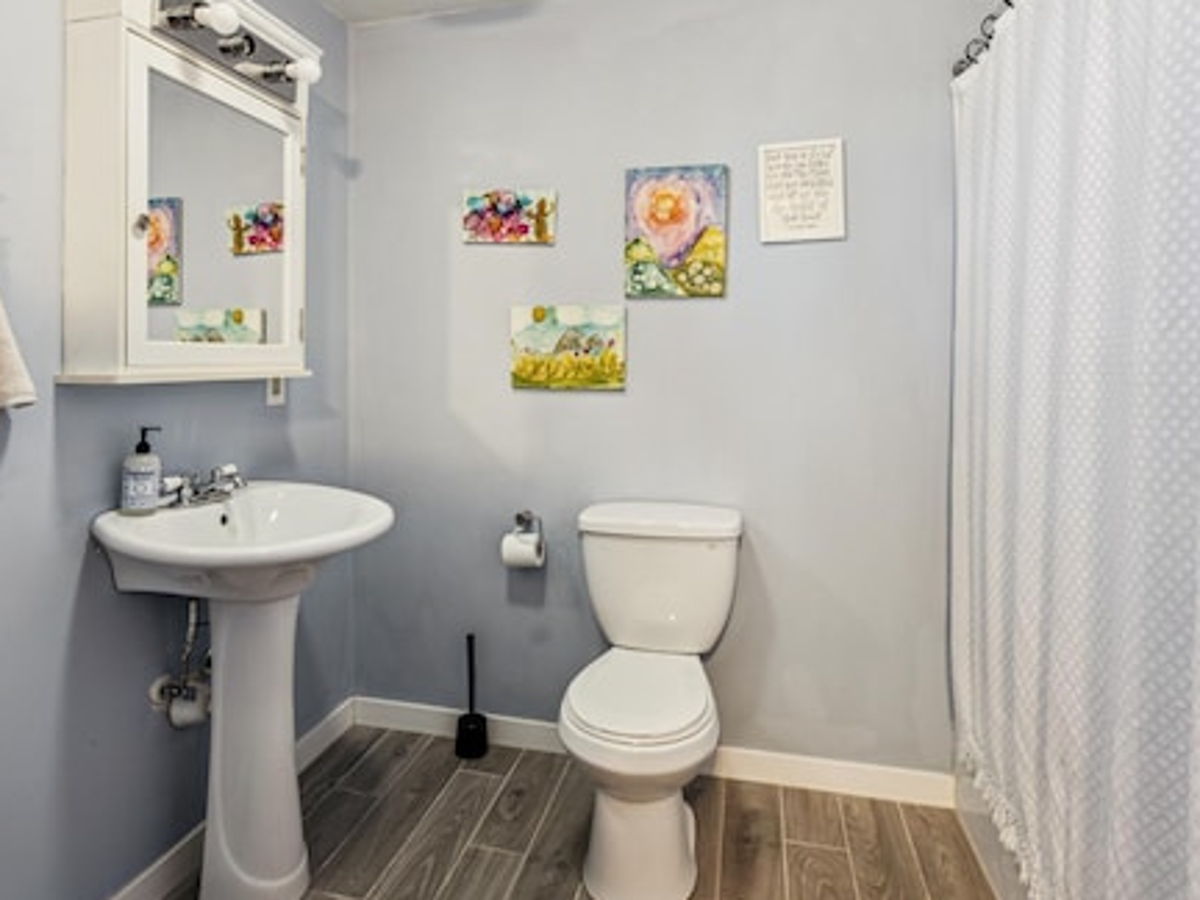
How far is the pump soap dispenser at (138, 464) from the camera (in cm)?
155.3
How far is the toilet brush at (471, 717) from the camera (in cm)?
227.9
